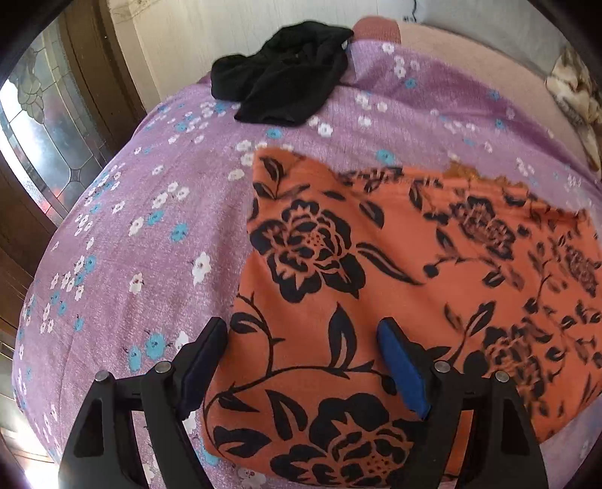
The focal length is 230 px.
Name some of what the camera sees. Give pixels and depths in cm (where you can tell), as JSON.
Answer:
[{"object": "purple flowered bedsheet", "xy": [151, 211], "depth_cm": 22.9}, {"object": "black garment", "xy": [286, 83], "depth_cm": 29.2}, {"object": "glass door", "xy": [45, 151]}]

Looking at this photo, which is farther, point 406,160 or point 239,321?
point 406,160

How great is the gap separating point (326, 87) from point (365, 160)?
0.195 meters

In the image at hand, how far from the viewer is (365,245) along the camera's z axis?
5.74 inches

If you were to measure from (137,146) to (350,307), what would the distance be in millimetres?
502

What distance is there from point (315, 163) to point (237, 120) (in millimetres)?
220

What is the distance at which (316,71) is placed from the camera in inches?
12.05

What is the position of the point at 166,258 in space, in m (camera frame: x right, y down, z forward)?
(-0.122, -0.001, 0.186)

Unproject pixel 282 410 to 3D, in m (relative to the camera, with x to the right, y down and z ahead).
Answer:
(-0.008, 0.066, 0.085)

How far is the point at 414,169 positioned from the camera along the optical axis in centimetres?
20.5

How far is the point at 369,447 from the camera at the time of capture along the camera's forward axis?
69 mm

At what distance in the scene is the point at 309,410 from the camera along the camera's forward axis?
8.4cm

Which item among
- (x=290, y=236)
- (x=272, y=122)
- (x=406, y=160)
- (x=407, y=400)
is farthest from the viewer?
(x=272, y=122)

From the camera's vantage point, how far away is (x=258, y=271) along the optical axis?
13.5 centimetres

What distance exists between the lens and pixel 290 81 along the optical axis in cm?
29.3

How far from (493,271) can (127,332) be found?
29.2 centimetres

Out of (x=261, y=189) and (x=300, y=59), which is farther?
(x=300, y=59)

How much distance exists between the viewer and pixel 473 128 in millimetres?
268
